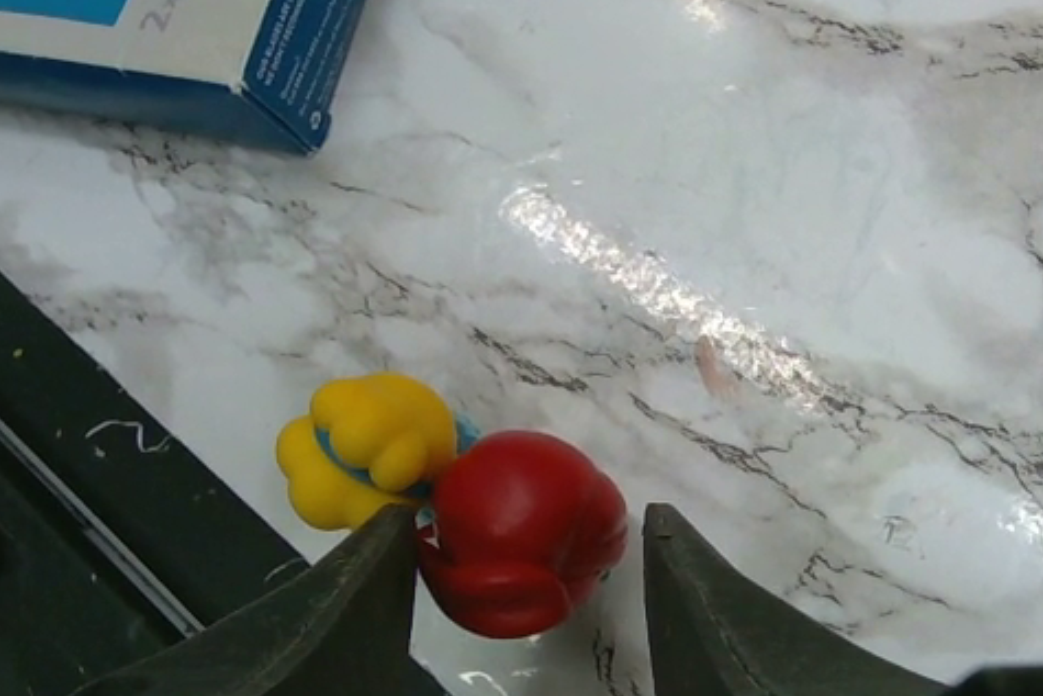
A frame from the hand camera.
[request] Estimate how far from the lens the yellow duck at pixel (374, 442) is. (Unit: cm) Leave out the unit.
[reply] 14.5
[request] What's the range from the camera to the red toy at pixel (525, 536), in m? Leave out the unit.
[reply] 0.140
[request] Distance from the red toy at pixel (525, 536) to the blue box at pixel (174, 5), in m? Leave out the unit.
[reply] 0.152
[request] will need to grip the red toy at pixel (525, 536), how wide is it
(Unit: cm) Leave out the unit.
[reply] 3.5
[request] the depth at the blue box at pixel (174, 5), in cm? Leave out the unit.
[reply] 19.6
